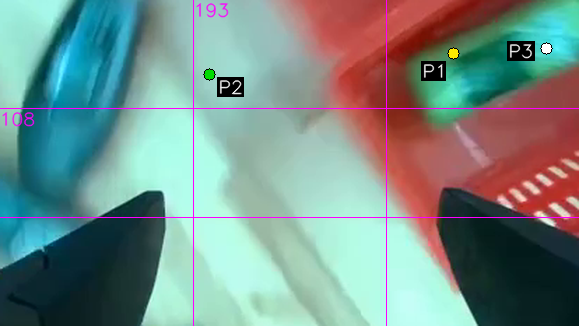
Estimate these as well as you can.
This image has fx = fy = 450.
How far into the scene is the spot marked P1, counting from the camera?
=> About 0.206 metres.
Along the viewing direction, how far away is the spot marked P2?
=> About 0.243 metres.
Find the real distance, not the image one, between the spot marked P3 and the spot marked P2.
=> About 0.160 metres.
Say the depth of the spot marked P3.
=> About 0.197 metres.
